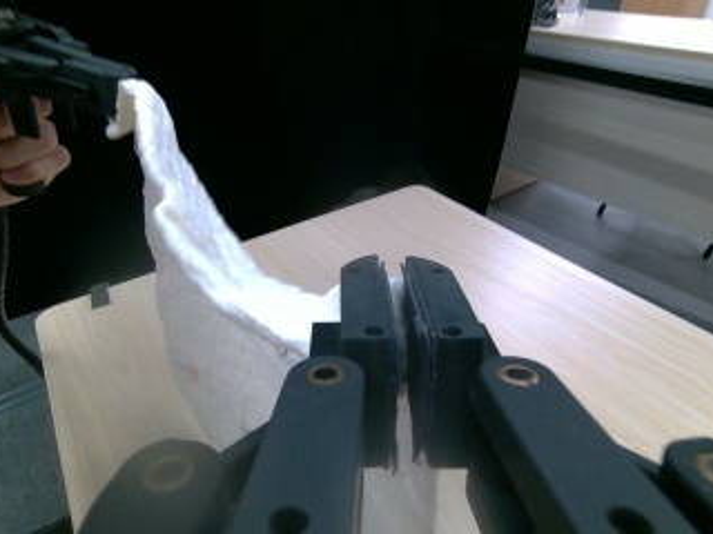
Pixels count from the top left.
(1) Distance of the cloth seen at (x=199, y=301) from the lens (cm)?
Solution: Maybe 16.8 cm.
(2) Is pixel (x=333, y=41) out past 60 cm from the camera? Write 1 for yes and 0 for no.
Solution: 1
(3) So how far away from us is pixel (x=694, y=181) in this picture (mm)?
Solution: Close to 1415 mm.
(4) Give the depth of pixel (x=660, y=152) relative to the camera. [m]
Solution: Close to 1.456 m.
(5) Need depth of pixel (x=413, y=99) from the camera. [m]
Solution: Pixel (x=413, y=99) sits about 1.278 m away.
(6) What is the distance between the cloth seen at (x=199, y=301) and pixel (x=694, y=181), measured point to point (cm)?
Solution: Straight line: 164.2 cm.
